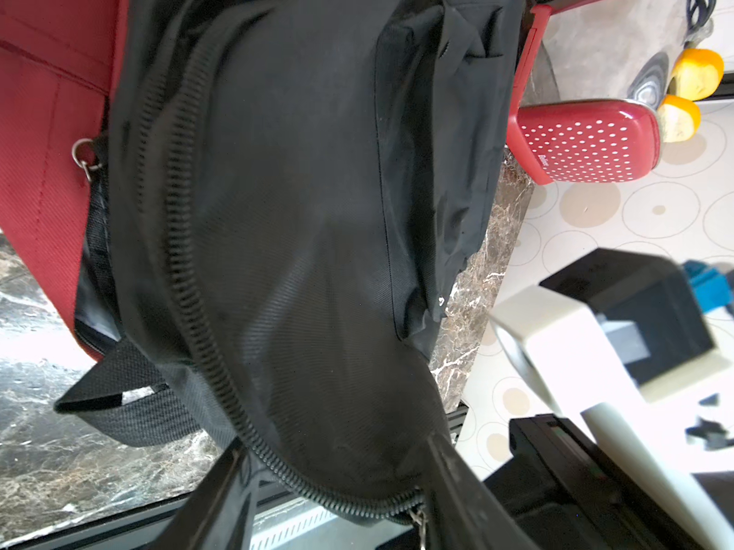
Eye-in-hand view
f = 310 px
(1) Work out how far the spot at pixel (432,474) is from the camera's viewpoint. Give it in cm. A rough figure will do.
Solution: 8 centimetres
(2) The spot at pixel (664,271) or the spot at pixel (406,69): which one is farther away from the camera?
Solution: the spot at pixel (406,69)
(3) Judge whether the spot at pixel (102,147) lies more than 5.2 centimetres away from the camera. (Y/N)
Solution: Y
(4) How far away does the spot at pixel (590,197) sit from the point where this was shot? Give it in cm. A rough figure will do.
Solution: 74 centimetres
